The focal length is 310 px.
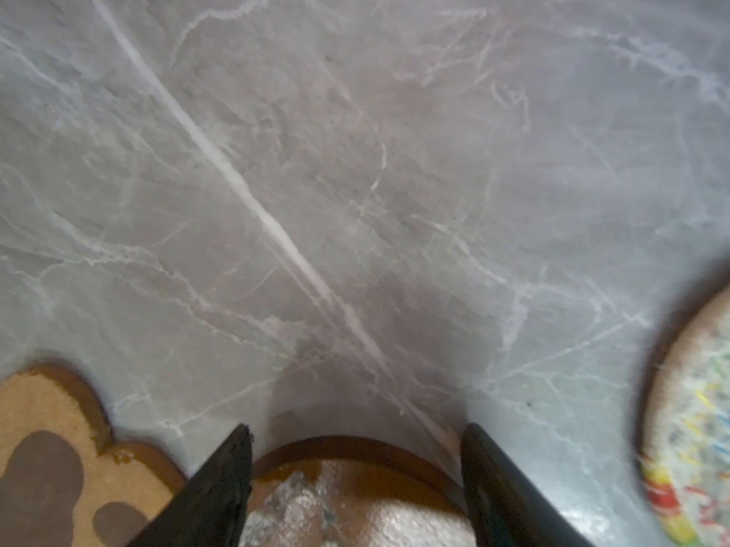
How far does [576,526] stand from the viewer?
9.8 cm

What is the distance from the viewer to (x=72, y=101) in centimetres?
10.3

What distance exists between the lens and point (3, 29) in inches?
4.08

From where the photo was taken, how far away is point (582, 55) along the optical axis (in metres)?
0.086

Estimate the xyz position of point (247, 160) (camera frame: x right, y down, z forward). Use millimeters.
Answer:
(-38, -34, 99)

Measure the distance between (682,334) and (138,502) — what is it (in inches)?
7.01

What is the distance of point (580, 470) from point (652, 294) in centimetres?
5.3

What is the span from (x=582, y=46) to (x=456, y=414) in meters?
0.106

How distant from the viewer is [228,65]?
3.80 inches

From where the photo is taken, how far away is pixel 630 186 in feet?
0.288

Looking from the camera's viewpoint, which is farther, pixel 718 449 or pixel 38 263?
pixel 38 263

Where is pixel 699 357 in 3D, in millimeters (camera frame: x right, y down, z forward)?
(88, 21, 84)

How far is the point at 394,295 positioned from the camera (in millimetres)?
97

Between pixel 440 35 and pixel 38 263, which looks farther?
pixel 38 263

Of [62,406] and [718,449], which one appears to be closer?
[718,449]

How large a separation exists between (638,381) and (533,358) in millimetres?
29

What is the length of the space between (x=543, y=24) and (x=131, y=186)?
13.7 centimetres

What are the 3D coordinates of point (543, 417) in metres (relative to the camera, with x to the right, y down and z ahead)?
(0.054, 0.041, 0.096)

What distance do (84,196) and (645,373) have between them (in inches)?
7.43

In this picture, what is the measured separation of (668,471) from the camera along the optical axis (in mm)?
87

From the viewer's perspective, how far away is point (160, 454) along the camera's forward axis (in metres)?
0.111
